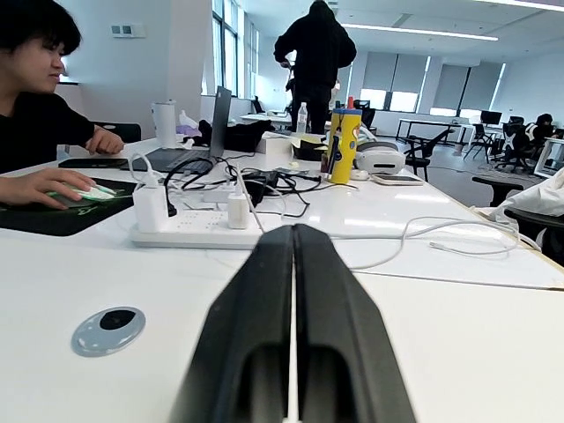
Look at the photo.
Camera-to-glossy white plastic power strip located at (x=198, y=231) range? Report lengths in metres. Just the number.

0.394

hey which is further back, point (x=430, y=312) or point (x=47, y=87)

point (x=47, y=87)

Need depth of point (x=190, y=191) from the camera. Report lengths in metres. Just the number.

0.625

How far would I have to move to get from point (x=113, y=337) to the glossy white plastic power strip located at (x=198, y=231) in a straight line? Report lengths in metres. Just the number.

0.183

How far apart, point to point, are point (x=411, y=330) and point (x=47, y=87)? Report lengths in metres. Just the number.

1.037

